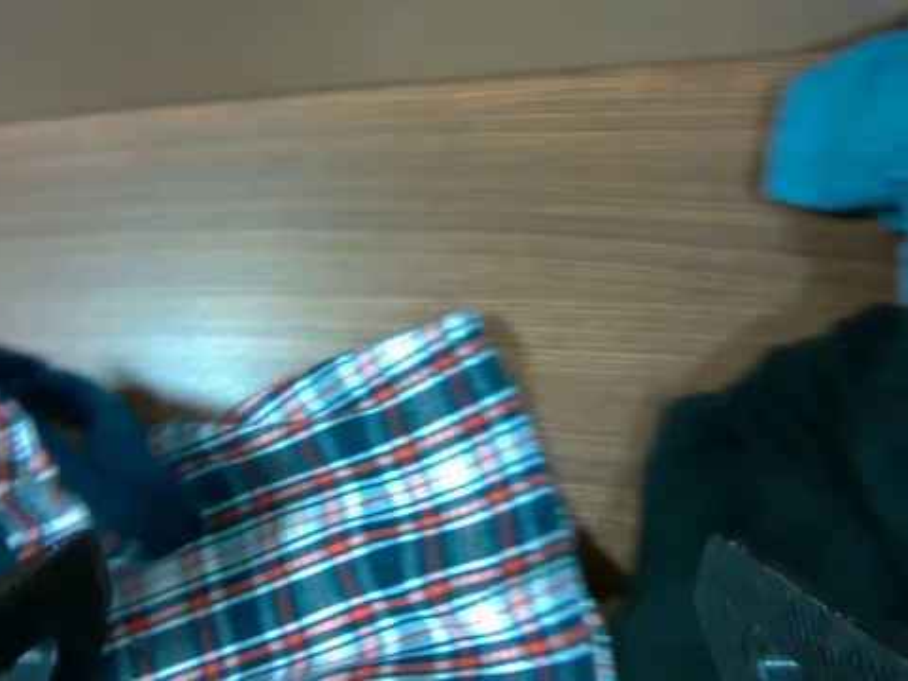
To open up space between the gripper and the black garment @ (846, 462), which way should the gripper move sideways?
=> Left.
Starting from the plaid @ (379, 566), which way in the image do you go to reach the black garment @ (846, 462): up or down?
=> Up.
To head to the plaid @ (379, 566), should the blue garment @ (905, 116) move down or up in the image?
=> Down.
Which is it in the photo: is the plaid @ (379, 566) to the left or to the right of the blue garment @ (905, 116)?
=> Left.
